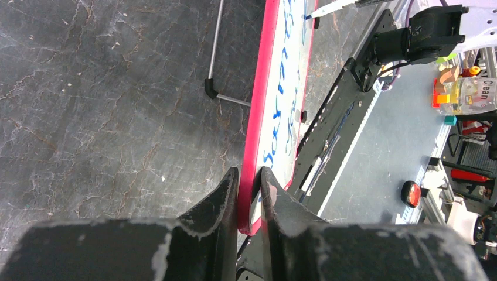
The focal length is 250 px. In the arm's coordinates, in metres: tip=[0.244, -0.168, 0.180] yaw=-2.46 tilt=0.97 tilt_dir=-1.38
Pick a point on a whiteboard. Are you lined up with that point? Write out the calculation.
Whiteboard: pixel (268, 125)
Going straight down, the gripper lands at: (163, 149)
Offset right in the image: about 0.002 m
Offset up in the image: about 0.028 m
Image right, in the arm's axes = (cos(yaw), sin(yaw)) = (cos(-2.46), sin(-2.46)) = (-0.777, -0.630)
Image up, in the arm's axes = (-sin(yaw), cos(yaw)) = (0.630, -0.777)
Move = offset right * image right + offset up * image up = 0.002 * (-0.777, -0.630) + 0.028 * (0.630, -0.777) = (0.016, -0.023) m
Goal = tip + move = (0.244, -0.168) + (0.016, -0.023) = (0.260, -0.191) m
Distance to move = sqrt(0.016^2 + (-0.023)^2) = 0.028 m
Lined up (within 0.02 m)? 0.028 >= 0.02, so no
